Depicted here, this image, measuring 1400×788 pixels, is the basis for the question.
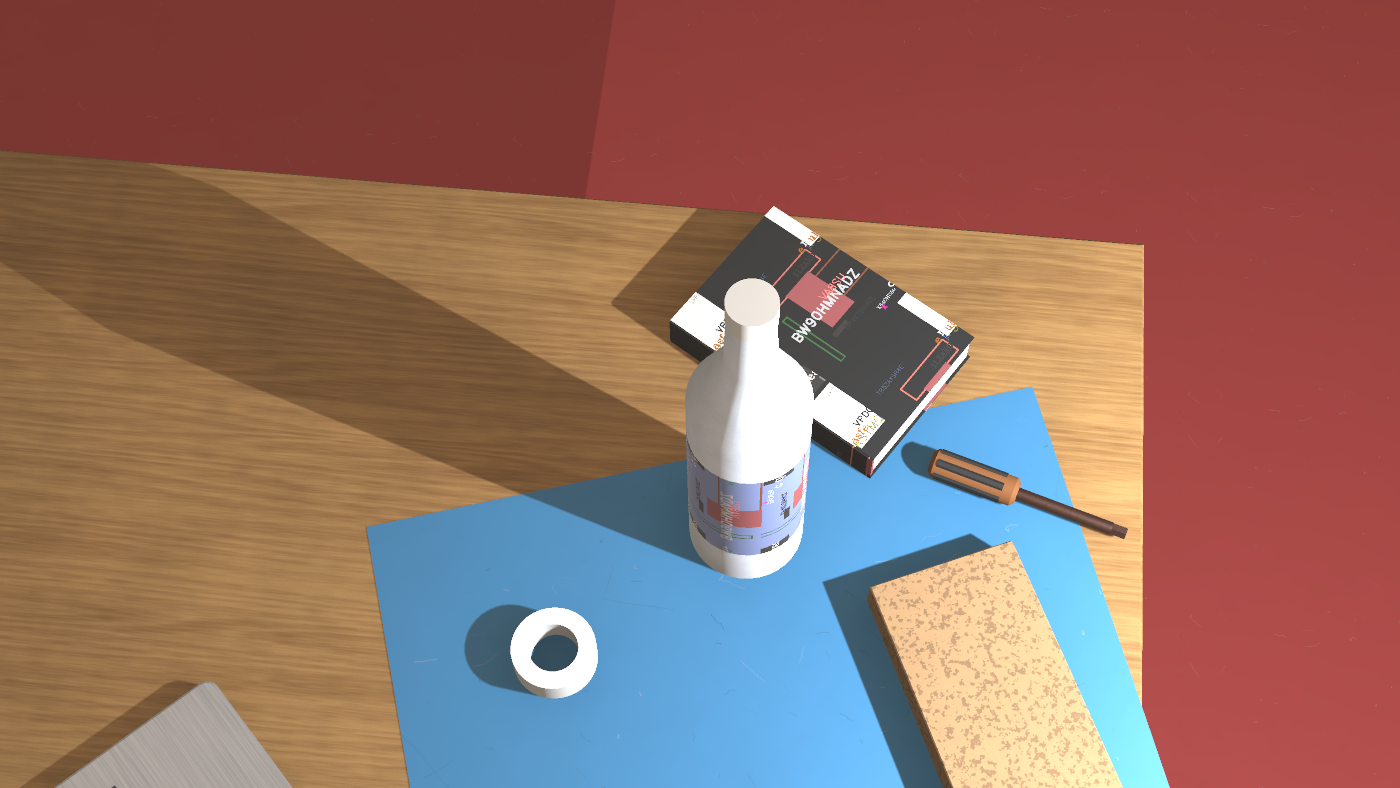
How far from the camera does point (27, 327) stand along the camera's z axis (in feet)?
4.731

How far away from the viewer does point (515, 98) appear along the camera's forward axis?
253.9 cm

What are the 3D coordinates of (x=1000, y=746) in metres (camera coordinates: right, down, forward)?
(0.187, 0.219, 1.268)

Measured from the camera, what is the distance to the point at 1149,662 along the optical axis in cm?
219.4

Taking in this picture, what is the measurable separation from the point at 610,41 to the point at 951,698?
1468 mm

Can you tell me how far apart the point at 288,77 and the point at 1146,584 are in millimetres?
1216

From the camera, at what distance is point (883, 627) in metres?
1.314

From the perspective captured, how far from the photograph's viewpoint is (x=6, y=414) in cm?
141.1

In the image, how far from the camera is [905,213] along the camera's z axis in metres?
2.457

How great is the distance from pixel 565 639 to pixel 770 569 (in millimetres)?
142

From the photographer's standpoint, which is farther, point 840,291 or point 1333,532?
point 1333,532

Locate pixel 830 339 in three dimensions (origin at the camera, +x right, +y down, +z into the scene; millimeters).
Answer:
(89, -37, 1398)

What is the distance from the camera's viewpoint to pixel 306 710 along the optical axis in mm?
1311

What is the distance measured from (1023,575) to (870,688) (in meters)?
0.123

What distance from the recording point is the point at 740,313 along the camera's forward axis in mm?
1096

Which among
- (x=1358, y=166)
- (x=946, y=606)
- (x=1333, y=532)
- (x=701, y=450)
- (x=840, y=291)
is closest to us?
(x=701, y=450)

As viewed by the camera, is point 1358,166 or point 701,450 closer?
point 701,450

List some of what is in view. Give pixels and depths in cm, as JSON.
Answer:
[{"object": "book", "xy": [836, 337], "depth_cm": 139.9}, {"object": "screwdriver", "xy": [1007, 489], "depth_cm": 135.6}]
